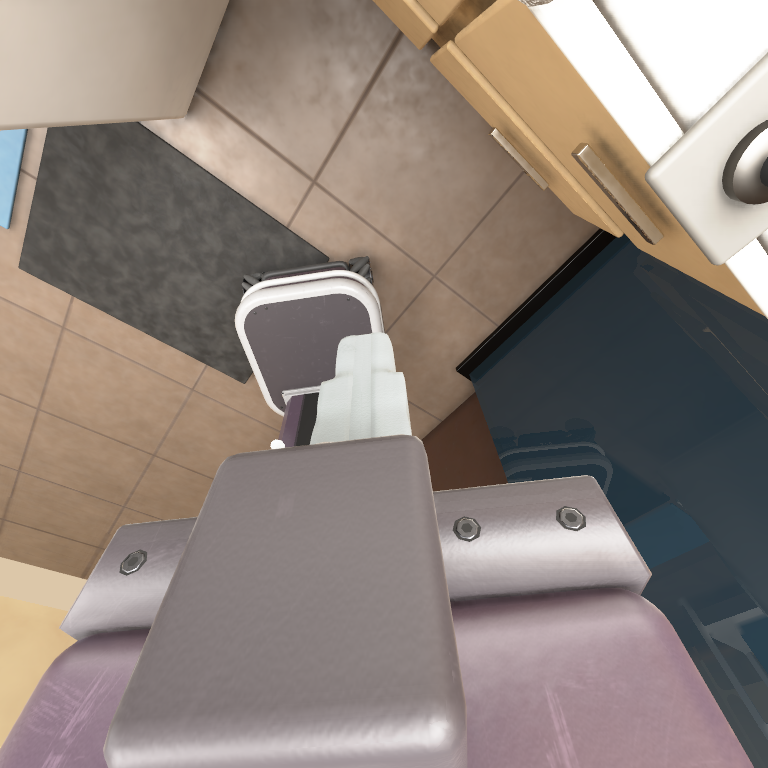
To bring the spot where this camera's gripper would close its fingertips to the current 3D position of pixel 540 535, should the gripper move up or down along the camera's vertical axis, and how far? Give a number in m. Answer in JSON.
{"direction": "down", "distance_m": 0.034}

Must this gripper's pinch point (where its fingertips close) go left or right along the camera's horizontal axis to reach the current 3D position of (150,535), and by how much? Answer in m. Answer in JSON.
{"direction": "left", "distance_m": 0.039}

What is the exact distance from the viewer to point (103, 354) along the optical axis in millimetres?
1367

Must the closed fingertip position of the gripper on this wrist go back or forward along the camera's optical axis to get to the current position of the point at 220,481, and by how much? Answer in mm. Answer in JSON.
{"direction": "back", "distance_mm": 104}

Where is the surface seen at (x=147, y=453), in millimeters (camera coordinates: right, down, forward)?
(-1037, 305, 1667)

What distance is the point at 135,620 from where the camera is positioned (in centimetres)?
6.1

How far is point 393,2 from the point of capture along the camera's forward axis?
67.0 centimetres

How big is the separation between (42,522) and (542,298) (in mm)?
2564

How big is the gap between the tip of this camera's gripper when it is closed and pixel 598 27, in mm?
257

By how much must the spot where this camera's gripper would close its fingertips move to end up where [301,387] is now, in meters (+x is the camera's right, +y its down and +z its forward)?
(-0.247, 0.019, 1.007)

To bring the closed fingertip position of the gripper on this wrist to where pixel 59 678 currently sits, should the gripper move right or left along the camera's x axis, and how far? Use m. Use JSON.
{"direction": "left", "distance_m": 0.041}

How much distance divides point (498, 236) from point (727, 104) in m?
0.962

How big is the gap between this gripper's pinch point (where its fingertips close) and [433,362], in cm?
128.1

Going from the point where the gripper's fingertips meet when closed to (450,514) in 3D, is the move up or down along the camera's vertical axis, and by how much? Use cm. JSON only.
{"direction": "down", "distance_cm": 3.2}

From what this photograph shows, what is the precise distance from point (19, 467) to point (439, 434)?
1869mm

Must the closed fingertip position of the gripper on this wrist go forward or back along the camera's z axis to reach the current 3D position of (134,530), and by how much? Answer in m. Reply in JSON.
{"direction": "back", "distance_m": 0.082}

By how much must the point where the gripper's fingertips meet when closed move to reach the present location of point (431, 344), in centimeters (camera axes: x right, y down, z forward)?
(17.8, -13.4, 121.8)

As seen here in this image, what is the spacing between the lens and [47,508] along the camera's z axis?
6.146 ft

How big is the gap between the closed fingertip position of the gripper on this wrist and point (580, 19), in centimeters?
25.2

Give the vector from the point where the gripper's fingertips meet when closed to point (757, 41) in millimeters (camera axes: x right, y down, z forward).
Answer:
(238, -204, 78)
